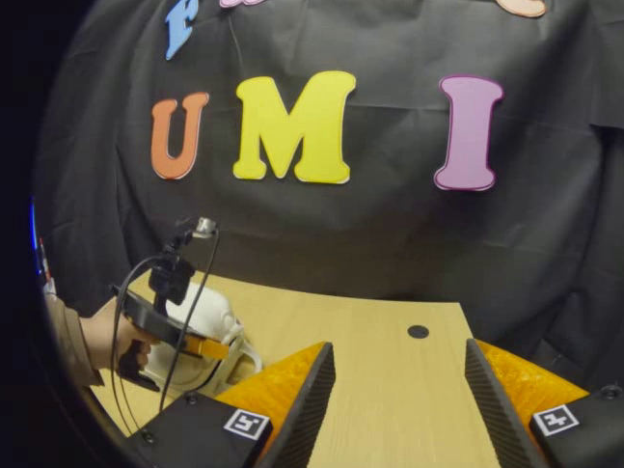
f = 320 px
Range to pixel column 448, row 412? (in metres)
roughly 0.477 metres
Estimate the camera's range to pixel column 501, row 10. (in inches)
roughly 21.2 inches
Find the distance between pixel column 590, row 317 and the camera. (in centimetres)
roughly 65.1 centimetres
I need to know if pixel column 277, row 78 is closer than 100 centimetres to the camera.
yes
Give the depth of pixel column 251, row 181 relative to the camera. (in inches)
roughly 34.8 inches
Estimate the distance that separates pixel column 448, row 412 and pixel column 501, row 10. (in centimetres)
roughly 112.9 centimetres
